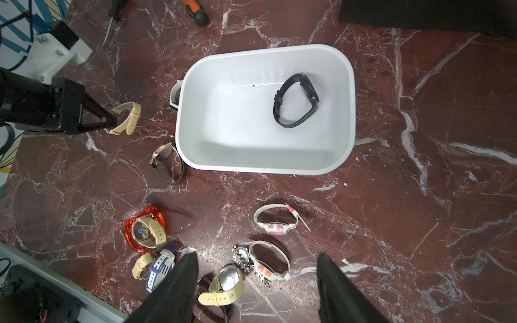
Q: I need the distance between the fingertips and the black strap watch at (299, 77). Roughly is fine. Say it as you would aloud.
A: Two hundred fifty-two millimetres.
